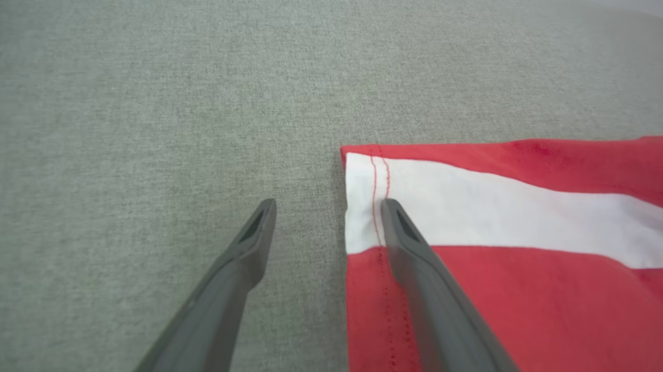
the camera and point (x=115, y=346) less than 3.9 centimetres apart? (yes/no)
no

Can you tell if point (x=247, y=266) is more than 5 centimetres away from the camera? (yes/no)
yes

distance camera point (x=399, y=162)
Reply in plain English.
That's 11.7 centimetres.

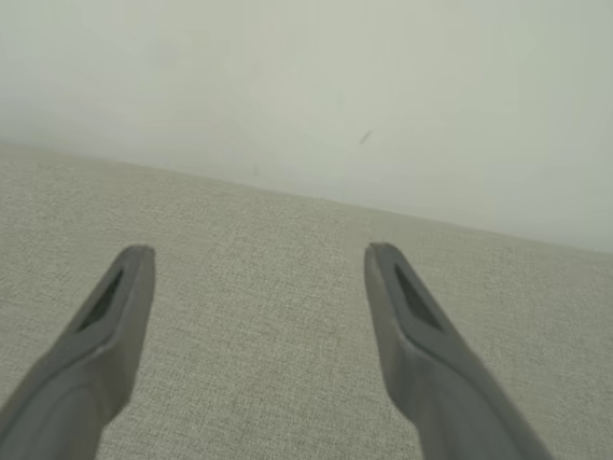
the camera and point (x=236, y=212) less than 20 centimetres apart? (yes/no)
no

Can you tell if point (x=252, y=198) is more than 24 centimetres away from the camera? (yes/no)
yes

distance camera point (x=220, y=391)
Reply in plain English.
That's 26.0 centimetres.

